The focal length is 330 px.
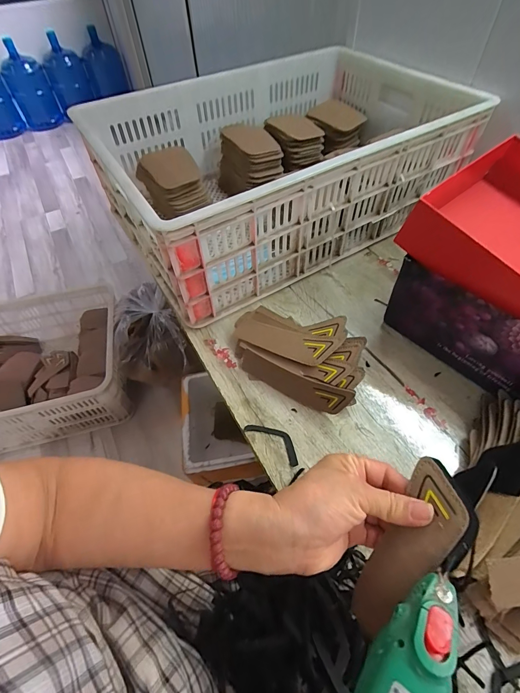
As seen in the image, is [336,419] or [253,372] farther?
[253,372]

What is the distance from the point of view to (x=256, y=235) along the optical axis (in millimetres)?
453

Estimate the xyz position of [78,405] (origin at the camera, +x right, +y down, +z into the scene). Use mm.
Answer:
(-494, 160, 900)

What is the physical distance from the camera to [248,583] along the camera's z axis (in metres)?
0.300

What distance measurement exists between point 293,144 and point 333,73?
0.255 metres

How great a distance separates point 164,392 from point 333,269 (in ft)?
2.041

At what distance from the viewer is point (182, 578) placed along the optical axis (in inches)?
12.84

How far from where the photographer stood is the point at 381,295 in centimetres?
55.4

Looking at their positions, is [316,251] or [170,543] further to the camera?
[316,251]

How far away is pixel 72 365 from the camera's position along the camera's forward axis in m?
1.053

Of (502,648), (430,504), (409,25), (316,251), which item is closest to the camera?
(430,504)

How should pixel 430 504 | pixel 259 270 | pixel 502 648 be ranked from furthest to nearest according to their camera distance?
pixel 259 270
pixel 502 648
pixel 430 504

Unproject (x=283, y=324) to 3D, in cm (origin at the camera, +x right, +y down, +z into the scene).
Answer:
(3.3, -3.2, 47.3)

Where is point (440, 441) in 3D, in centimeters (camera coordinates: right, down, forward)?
(21.8, 11.5, 39.9)

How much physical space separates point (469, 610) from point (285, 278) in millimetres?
468

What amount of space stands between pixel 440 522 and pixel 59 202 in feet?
9.225

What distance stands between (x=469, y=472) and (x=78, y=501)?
1.226 ft

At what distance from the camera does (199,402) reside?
3.177ft

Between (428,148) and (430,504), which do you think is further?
(428,148)

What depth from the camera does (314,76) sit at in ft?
2.543

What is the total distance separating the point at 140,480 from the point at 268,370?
0.737ft

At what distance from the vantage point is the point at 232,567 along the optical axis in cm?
24.1

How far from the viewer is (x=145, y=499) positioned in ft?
0.838
